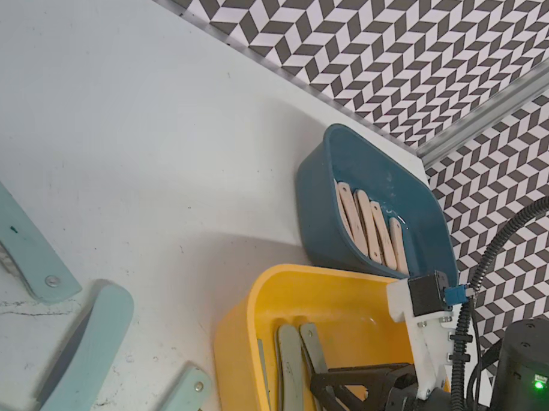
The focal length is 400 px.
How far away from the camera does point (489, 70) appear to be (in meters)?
0.664

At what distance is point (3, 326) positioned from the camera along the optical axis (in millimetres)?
259

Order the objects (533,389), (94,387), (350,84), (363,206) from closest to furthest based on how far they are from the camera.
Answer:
(533,389)
(94,387)
(363,206)
(350,84)

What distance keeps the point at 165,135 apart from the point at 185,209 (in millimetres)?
67

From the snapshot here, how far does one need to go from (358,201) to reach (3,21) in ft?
1.161

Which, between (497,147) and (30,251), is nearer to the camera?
(30,251)

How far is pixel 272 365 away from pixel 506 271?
21.99 inches

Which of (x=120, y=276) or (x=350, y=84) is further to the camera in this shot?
(x=350, y=84)

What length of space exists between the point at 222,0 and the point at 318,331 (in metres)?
0.351

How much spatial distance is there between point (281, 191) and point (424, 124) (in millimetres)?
424

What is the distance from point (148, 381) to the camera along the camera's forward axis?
0.287 m

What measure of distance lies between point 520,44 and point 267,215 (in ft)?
1.662

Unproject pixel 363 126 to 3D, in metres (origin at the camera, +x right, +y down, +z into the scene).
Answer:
(0.153, -0.120, 0.684)

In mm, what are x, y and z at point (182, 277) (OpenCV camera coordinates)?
(-68, 56, 341)

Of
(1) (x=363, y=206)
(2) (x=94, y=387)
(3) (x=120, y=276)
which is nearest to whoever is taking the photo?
(2) (x=94, y=387)

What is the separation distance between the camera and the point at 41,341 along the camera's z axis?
0.266 meters

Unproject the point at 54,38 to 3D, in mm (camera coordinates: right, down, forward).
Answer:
(-150, -108, 376)

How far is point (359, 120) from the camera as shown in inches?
28.08

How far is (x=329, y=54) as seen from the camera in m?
0.591

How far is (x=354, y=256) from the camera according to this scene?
398 mm

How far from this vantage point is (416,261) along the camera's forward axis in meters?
0.582

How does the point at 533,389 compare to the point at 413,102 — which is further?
the point at 413,102

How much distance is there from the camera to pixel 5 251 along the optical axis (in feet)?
0.896
